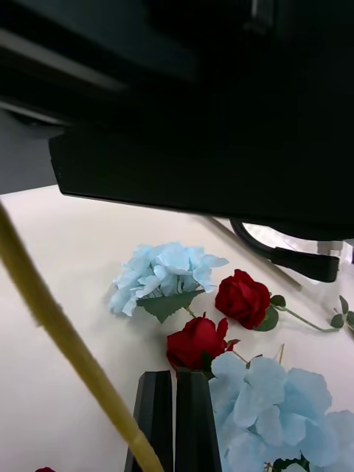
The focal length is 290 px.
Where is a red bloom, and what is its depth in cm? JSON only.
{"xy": [195, 343], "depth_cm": 33.3}
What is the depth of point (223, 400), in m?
0.281
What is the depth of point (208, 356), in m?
0.320
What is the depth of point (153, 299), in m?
0.338
